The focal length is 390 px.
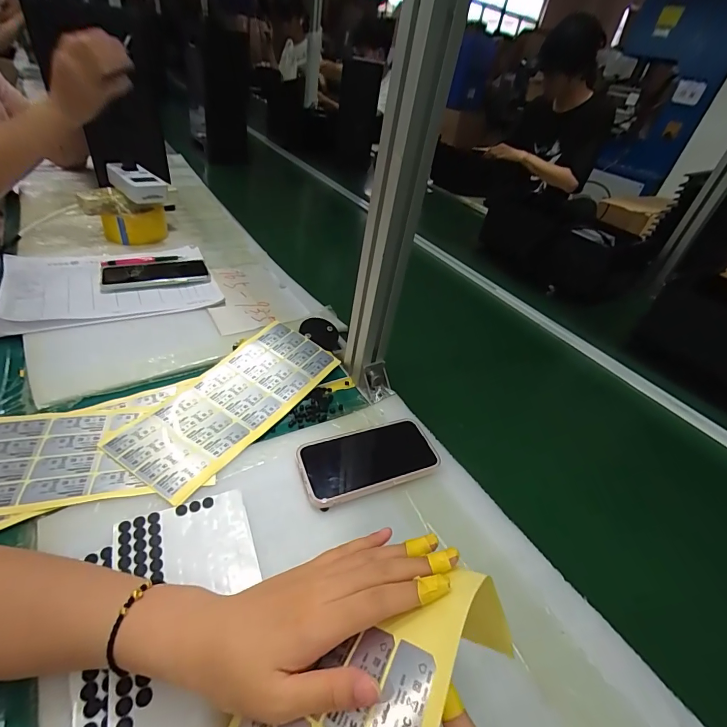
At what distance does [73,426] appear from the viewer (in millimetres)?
419

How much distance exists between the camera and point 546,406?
72.3cm

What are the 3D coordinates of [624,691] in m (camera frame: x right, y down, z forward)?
(0.202, 0.254, 0.301)

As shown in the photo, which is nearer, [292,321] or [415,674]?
[415,674]

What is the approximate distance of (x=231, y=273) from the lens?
2.330 feet

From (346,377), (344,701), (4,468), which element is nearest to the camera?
(344,701)

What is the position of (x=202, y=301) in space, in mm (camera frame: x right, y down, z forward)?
(-257, -98, 621)

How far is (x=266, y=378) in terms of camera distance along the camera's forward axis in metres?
0.511

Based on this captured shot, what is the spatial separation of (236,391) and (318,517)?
0.643 ft

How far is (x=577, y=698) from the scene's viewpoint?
29.8 centimetres

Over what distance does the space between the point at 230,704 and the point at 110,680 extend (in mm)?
110

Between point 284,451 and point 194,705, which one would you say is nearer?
point 194,705

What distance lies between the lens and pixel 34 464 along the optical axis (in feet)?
1.246

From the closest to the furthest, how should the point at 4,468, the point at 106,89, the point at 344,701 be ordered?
the point at 344,701, the point at 4,468, the point at 106,89

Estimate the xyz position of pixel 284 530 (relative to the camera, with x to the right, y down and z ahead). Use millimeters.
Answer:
(-74, 156, 365)

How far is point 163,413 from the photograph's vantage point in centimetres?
44.7

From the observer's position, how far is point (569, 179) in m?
1.473

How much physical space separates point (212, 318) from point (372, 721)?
0.525 meters

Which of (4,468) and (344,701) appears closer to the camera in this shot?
(344,701)

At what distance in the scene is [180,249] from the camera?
738 mm

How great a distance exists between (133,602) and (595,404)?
0.710m

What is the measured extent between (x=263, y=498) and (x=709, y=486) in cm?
66.1

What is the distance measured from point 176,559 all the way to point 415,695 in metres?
0.225
